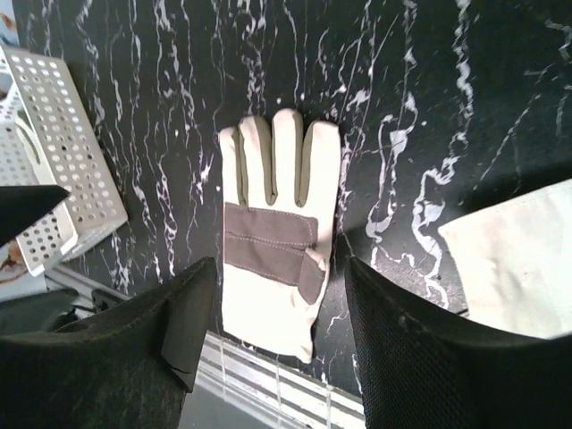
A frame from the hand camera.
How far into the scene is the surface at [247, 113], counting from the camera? Close to 0.358m.
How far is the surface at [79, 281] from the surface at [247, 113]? The distance is about 0.526m.
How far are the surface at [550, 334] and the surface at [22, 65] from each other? Around 0.660m.
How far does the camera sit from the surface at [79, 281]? Roughly 0.668m.
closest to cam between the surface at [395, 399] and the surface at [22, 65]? the surface at [395, 399]
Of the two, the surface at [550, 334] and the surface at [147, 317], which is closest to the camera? The surface at [147, 317].
